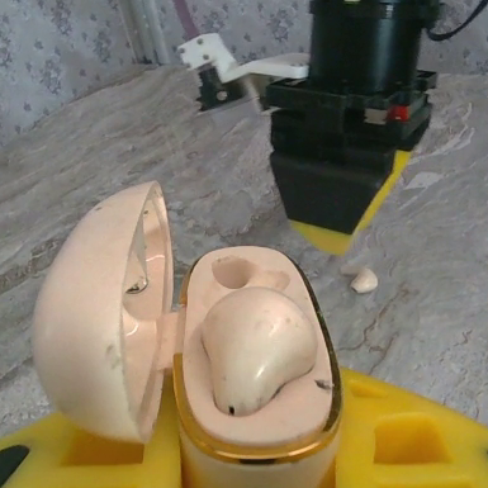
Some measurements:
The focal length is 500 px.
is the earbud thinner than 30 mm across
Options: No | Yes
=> Yes
